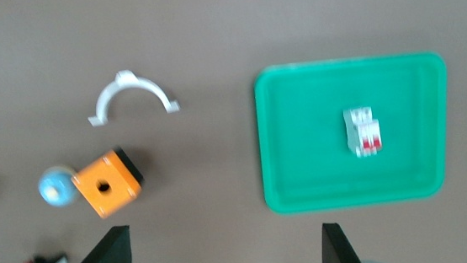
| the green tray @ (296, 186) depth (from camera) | 61.3 centimeters |
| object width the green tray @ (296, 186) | 33.8 centimeters |
